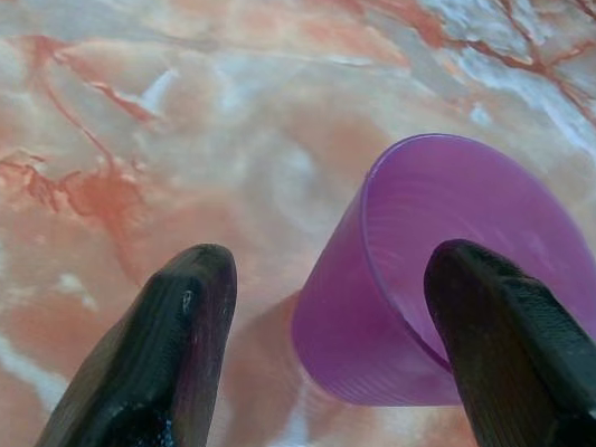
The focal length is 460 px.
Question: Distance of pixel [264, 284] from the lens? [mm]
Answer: 179

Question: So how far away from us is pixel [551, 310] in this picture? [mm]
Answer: 68

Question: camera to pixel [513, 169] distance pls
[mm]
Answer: 130

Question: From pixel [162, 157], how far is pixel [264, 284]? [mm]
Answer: 71

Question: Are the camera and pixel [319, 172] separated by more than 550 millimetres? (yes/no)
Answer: No

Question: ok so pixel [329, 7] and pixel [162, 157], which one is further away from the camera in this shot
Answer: pixel [329, 7]

